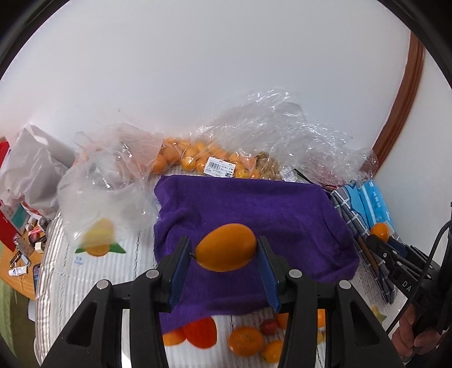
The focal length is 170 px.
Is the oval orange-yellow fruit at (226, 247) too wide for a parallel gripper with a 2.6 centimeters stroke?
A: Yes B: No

A

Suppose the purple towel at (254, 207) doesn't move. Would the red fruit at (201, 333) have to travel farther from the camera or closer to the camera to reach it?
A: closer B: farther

B

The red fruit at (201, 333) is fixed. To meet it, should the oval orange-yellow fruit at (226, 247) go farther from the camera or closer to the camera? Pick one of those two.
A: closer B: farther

B

